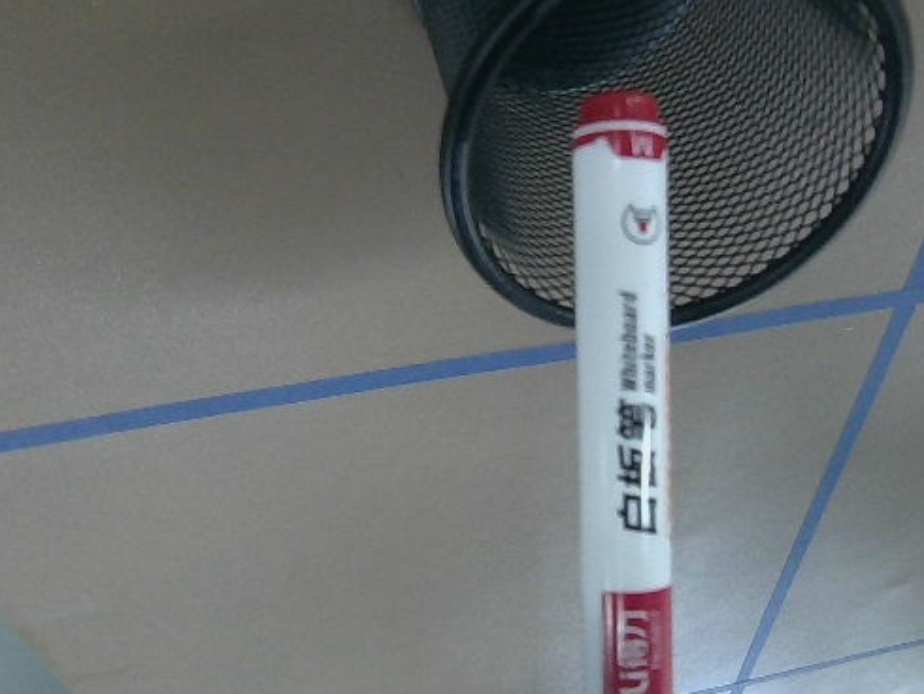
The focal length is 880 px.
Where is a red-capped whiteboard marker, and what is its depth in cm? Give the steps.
Position in the image: (623, 264)
Opposite edges: (579, 458), (668, 456)
Size in pixels = sqrt((668 - 579)^2 + (458 - 456)^2) = 89 px
Physical size: about 1.4 cm
Depth = focal length * physical size / size in pixels = 880 * 1.4 / 89 = 13.8 cm
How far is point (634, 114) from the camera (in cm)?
12.8
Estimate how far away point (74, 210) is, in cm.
26.4
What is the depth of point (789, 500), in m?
0.488
